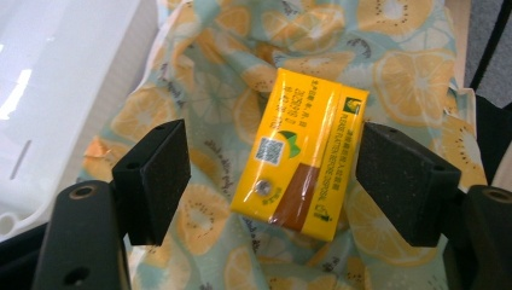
Seen from the camera, of the yellow packet and the lemon-print cloth the further one is the lemon-print cloth.
The real-world length of the yellow packet comes to approximately 62 mm.
A grasp on the yellow packet requires a jaw opening of about 38 mm.
